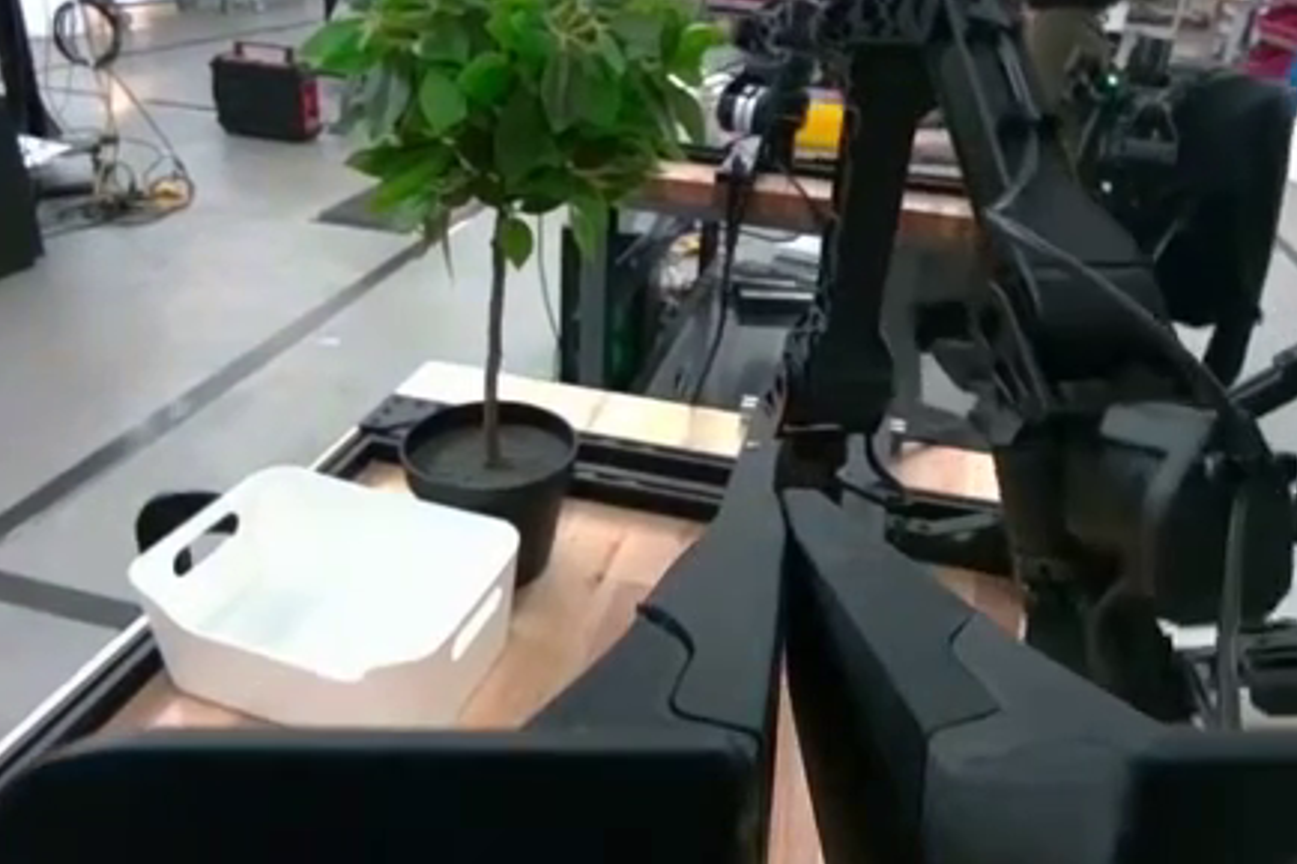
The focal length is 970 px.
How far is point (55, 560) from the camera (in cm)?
199.9
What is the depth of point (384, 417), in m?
0.844
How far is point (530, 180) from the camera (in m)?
0.515
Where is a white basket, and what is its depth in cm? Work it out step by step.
Location: (330, 626)
Opposite edges: (139, 557), (501, 648)
Apparent size = √((501 - 139)² + (648 - 557)²) = 373 px
Actual size ≈ 22.2 cm
Depth = focal length × actual size / apparent size = 970 × 22.2 / 373 = 57.7 cm
